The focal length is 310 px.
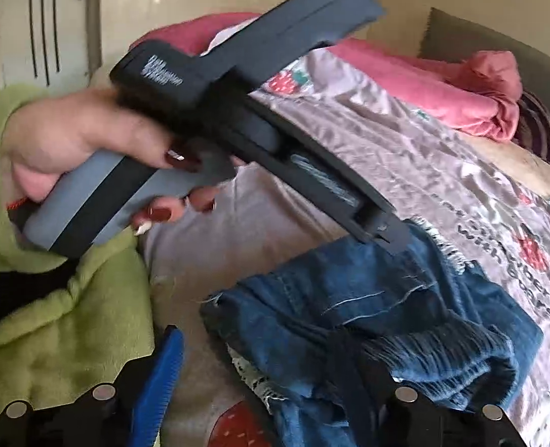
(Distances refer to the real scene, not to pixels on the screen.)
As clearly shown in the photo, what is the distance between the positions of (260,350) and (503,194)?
51.5cm

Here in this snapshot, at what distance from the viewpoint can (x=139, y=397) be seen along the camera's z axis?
2.72 inches

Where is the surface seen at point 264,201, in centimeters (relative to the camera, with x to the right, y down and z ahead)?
(-1.1, -2.2, 31.1)

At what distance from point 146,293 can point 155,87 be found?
18.5 cm

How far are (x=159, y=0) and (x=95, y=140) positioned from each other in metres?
2.276

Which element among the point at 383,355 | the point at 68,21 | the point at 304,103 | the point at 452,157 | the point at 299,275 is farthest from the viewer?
the point at 68,21

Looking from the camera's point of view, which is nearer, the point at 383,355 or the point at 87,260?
the point at 383,355

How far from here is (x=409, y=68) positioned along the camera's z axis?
3.261 feet

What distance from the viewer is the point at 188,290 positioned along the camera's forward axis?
235 millimetres

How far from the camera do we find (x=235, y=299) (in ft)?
0.561

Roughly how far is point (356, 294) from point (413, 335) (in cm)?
4.4

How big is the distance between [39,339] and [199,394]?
0.122m

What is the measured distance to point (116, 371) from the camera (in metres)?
0.155

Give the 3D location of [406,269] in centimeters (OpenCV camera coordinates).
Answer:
(9.0, 2.9, 19.7)

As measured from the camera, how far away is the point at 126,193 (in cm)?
14.0

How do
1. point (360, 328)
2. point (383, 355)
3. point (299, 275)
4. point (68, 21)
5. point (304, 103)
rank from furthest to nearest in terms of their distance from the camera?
point (68, 21) > point (304, 103) > point (299, 275) > point (360, 328) > point (383, 355)

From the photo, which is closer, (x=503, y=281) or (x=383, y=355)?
(x=383, y=355)

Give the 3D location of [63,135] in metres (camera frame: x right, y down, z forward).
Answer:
(-0.088, -0.040, 0.106)

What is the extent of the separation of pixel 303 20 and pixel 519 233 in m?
0.426

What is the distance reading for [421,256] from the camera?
0.215 m

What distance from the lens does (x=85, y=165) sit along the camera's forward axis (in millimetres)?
125

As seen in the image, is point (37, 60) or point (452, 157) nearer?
point (452, 157)

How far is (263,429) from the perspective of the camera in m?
0.154
